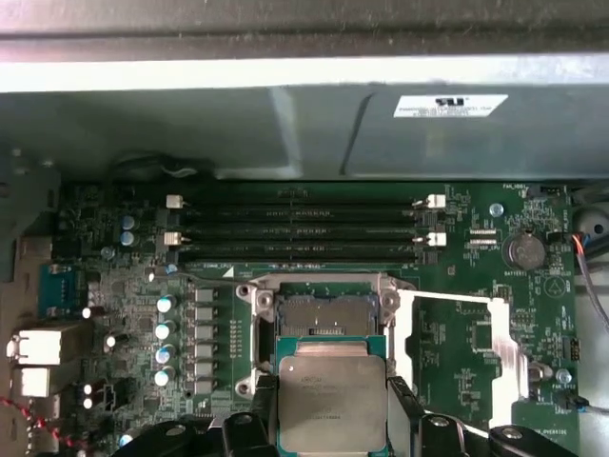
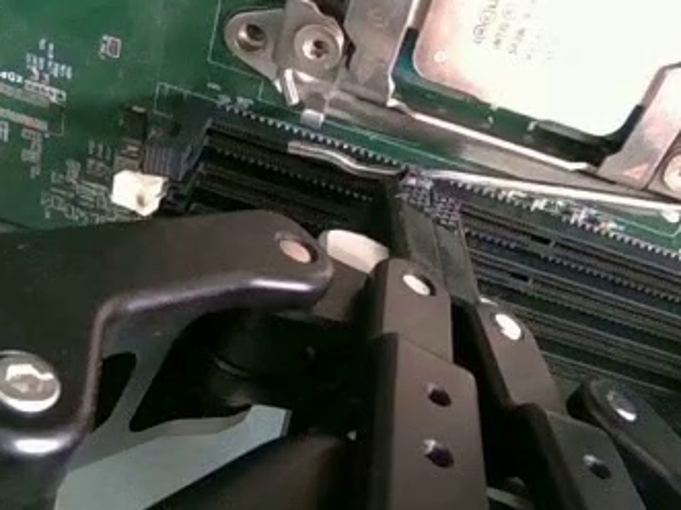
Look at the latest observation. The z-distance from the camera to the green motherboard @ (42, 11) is 15.2 centimeters.
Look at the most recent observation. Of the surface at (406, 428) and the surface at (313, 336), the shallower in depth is the surface at (406, 428).
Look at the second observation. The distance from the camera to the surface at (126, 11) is 14.9 centimeters.
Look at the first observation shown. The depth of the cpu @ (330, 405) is 14.9 centimeters.
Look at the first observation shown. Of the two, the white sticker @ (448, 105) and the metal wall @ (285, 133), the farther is the metal wall.
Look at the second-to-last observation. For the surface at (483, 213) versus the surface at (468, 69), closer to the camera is the surface at (468, 69).
